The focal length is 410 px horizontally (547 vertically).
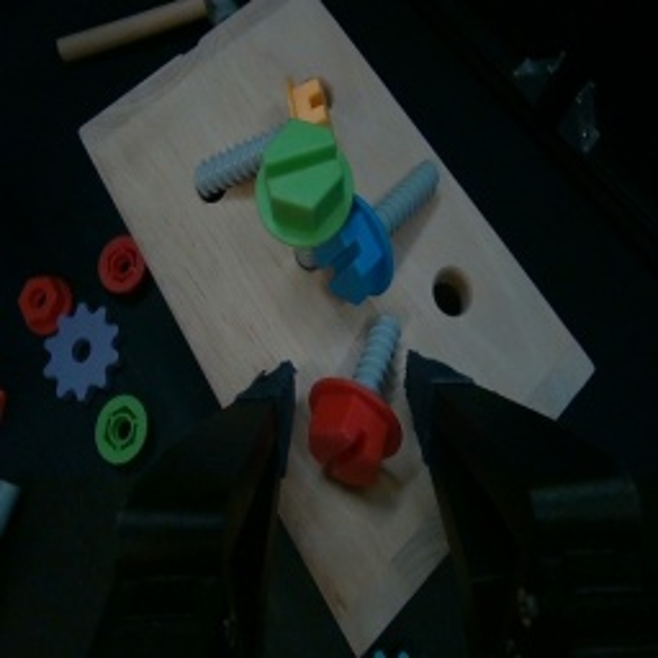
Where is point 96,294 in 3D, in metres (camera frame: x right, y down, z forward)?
(-0.165, -0.017, 0.282)

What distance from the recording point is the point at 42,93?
0.319m

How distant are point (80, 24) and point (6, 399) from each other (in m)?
0.239

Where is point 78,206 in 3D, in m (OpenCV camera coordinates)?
(-0.188, -0.067, 0.298)

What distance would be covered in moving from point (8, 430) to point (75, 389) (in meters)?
0.048

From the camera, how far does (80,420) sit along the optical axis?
0.263 metres

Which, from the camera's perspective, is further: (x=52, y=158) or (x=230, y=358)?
(x=52, y=158)

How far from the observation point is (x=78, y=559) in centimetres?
24.3

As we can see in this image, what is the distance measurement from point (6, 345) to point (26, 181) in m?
0.096

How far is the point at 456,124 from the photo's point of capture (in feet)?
0.999

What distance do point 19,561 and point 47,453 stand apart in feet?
0.158

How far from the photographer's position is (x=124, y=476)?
0.841ft

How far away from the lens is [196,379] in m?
0.270

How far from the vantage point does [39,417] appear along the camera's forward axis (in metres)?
0.263

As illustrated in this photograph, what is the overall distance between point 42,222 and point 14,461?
12.8 centimetres

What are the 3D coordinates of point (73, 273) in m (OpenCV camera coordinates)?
(-0.183, -0.028, 0.284)

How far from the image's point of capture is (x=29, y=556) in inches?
9.55

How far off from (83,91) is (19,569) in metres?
0.265

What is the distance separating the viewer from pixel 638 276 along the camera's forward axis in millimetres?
277
